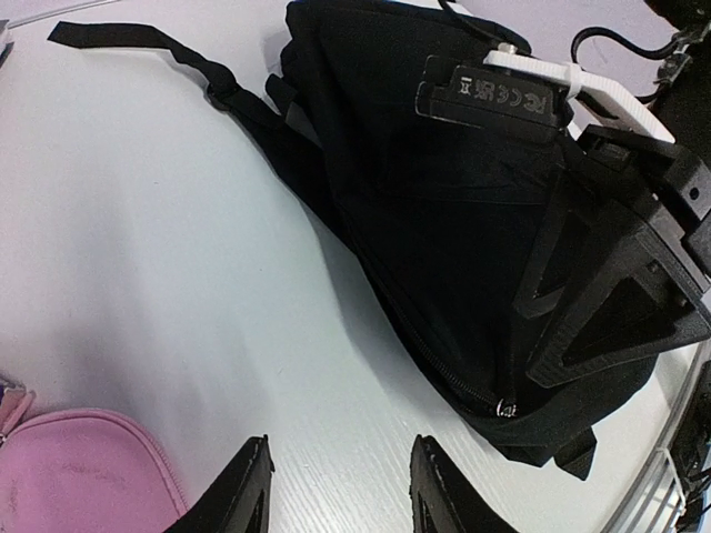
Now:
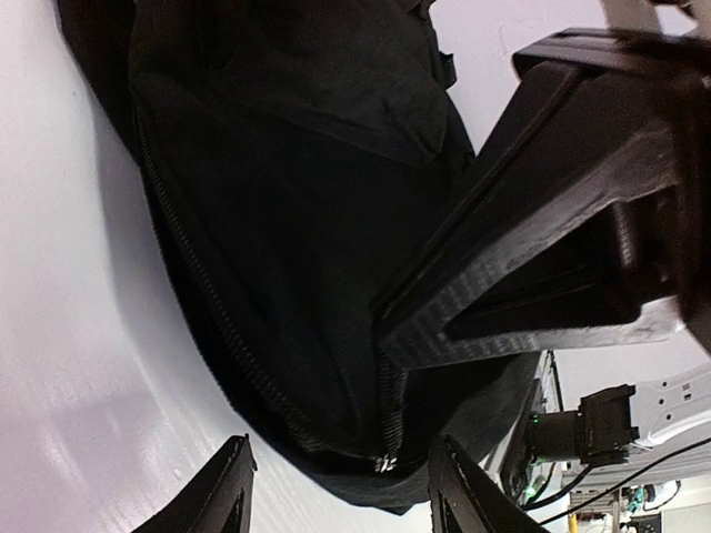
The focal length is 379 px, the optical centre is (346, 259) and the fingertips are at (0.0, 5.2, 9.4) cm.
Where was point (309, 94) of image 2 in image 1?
[446, 178]
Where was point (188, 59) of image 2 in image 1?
[367, 183]
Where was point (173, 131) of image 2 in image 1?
[372, 230]
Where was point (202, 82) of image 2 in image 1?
[376, 192]
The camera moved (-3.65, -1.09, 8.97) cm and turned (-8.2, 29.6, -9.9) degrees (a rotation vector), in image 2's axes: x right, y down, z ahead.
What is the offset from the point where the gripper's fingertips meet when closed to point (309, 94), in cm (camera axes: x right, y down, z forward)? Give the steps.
Same point in image 1: (446, 178)
Lens distortion: too large to triangulate
Depth by eye ≈ 18.7 cm
Right of the camera ≈ -1.9 cm
Down from the camera ≈ -8.7 cm
Offset = (right, down, depth) - fingertips = (-1.9, -8.7, 18.7) - (0.0, 5.2, 9.4) = (-1.9, -13.9, 9.3) cm
Would closing now pinch that exact spot? no
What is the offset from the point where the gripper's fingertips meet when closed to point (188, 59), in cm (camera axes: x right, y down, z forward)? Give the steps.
Same point in image 1: (367, 183)
Lens distortion: too large to triangulate
Depth by eye ≈ 12.9 cm
Right of the camera ≈ -6.4 cm
Down from the camera ≈ -8.1 cm
Offset = (right, down, depth) - fingertips = (-6.4, -8.1, 12.9) - (0.0, 5.2, 9.4) = (-6.4, -13.3, 3.5) cm
Would closing now pinch that exact spot? no
